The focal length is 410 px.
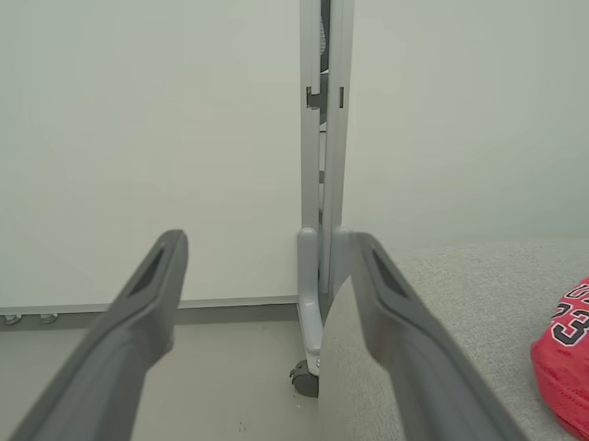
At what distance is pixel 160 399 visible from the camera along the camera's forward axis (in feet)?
2.281

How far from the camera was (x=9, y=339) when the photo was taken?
0.820 meters

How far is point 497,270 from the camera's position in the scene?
0.430 meters

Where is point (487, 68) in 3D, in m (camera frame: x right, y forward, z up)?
(0.314, 0.686, 0.250)

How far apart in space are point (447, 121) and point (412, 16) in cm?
18.4

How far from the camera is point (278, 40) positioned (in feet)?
2.106

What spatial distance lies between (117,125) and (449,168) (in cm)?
59.0

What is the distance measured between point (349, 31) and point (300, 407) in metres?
0.618

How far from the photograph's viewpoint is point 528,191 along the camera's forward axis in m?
0.786

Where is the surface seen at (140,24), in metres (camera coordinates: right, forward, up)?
(-0.243, 0.607, 0.310)

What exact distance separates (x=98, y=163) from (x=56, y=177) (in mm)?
83

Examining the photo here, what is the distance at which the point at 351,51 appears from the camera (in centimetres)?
65.6

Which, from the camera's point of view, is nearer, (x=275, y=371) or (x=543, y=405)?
(x=543, y=405)

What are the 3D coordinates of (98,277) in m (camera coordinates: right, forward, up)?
(-0.395, 0.787, -0.116)

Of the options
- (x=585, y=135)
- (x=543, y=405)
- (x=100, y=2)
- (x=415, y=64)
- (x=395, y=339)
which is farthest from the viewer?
(x=585, y=135)

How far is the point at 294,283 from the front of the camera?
0.835 meters

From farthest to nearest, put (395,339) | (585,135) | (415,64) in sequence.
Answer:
(585,135) > (415,64) > (395,339)

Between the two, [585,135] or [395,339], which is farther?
[585,135]

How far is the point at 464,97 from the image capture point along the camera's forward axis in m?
0.703

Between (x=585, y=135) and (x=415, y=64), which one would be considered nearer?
(x=415, y=64)

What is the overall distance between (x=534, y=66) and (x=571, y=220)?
312 mm

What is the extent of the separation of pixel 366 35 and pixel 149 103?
1.215ft

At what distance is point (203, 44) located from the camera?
2.069ft
